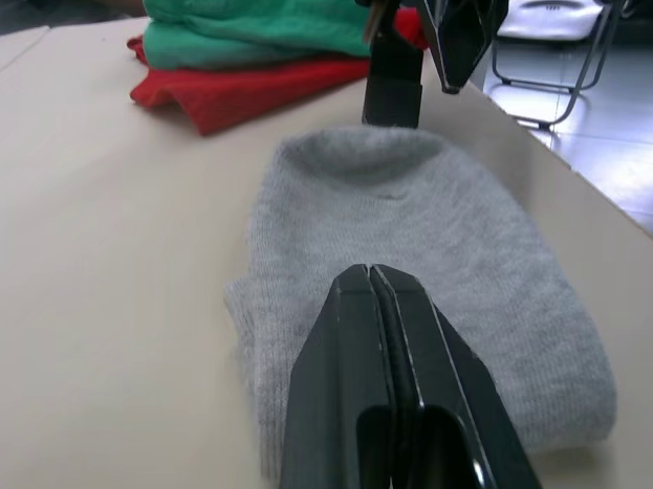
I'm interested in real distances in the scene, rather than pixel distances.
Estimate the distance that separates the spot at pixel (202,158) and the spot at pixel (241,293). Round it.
5 in

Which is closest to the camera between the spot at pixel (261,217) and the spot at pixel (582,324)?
the spot at pixel (582,324)

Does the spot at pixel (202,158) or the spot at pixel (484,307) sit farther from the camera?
the spot at pixel (202,158)

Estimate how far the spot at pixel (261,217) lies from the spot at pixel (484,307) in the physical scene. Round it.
3 in

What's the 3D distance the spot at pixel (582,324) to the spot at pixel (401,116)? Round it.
5 in

